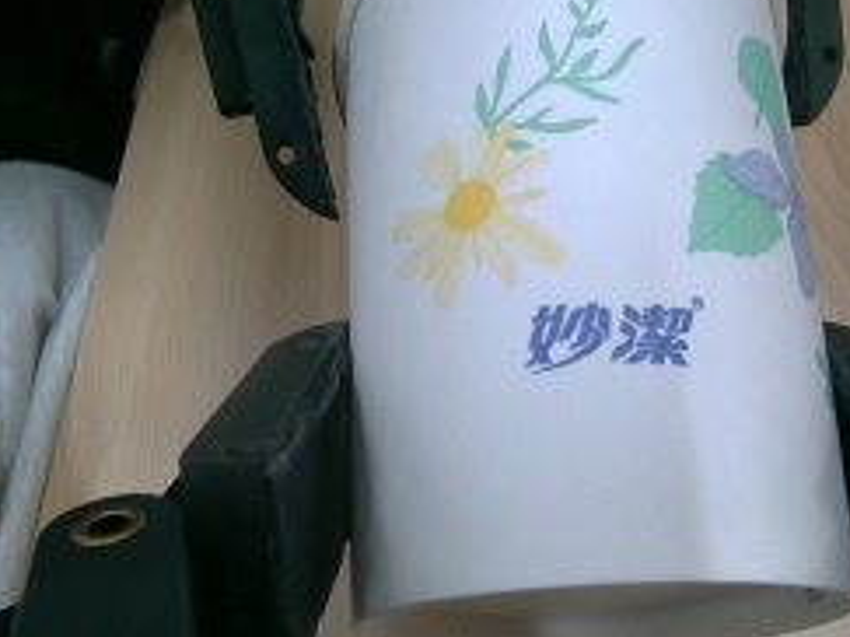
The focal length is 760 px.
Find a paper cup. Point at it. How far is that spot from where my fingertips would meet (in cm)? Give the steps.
Where the fingertips would meet: at (572, 379), depth ≈ 11.2 cm
Paper cup: at (603, 509), depth ≈ 6.8 cm
Ahead = object depth − fingertip depth = 6.8 − 11.2 = -4.4 cm
Right of the fingertips ≈ -0.1 cm
Down from the fingertips ≈ 0.9 cm
Distance = √(ahead² + right² + down²) = √((-4.4)² + (-0.1)² + 0.9²) = 4.5 cm
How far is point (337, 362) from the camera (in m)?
0.087
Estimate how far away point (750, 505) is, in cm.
7.0
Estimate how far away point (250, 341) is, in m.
0.241
